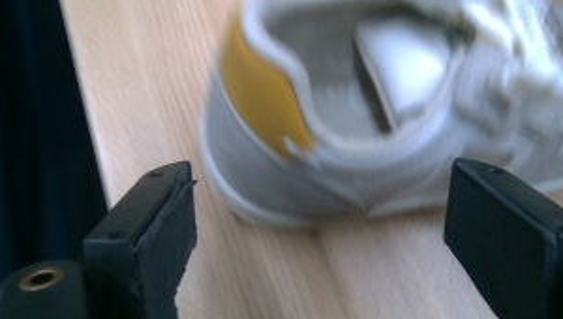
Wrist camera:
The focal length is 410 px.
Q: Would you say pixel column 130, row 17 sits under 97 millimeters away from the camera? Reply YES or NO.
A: NO.
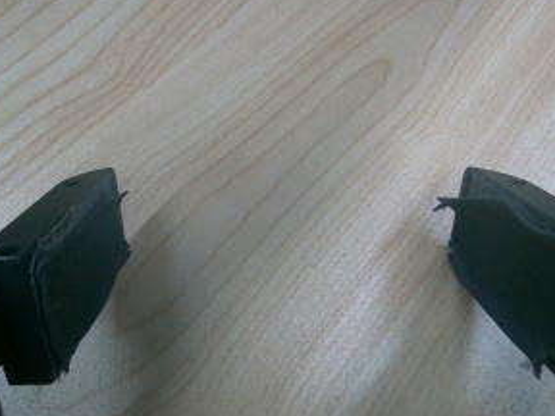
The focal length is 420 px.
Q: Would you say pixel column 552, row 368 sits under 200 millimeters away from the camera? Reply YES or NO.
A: YES.
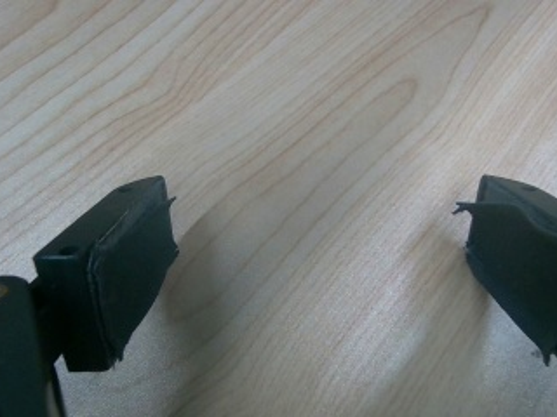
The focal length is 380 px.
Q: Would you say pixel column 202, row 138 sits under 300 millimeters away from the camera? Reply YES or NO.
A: YES.
